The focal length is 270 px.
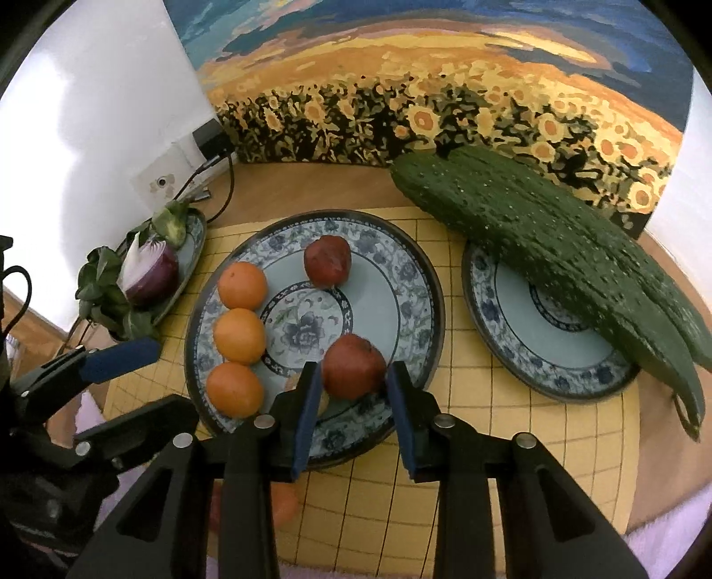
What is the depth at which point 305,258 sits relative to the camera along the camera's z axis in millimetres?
165

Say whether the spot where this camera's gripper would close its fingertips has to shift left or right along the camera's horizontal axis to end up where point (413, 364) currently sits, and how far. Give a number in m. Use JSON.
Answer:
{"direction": "right", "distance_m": 0.028}

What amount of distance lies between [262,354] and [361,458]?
8.3cm

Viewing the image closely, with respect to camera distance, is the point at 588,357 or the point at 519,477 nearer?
the point at 519,477

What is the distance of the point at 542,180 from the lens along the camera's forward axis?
0.128 meters

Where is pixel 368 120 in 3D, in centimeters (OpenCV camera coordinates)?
(1.0, -16.0, 20.9)

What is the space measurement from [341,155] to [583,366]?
279mm

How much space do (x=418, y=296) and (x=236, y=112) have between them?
0.308 metres

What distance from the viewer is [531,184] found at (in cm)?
12.8

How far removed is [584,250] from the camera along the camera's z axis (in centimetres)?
10.0

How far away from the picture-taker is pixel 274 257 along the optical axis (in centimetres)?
20.3

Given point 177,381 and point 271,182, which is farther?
point 271,182

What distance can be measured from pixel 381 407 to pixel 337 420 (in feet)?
0.082

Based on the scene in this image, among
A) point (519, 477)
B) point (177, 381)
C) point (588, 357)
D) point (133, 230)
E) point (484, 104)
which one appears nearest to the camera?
point (519, 477)

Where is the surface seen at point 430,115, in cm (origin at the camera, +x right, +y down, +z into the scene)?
(5.9, -14.6, 17.7)

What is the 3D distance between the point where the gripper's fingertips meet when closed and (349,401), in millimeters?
22

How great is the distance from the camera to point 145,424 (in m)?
0.066

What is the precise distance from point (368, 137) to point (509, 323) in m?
0.201

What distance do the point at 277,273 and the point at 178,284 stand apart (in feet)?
0.361

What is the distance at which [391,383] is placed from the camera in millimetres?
105

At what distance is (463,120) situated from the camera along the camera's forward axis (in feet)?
0.548

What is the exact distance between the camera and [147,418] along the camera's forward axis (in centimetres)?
6.7

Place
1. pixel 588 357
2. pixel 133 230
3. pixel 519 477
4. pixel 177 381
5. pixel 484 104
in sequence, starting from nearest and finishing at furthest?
pixel 519 477, pixel 588 357, pixel 484 104, pixel 177 381, pixel 133 230

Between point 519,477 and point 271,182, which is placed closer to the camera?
point 519,477

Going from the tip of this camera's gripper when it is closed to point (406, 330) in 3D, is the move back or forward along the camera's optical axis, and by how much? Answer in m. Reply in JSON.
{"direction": "forward", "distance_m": 0.021}

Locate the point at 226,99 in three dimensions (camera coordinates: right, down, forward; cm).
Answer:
(-15.9, -24.3, 24.0)

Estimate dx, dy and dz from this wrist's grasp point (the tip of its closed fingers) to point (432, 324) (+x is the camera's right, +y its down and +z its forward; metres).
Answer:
(0.039, -0.023, 0.010)
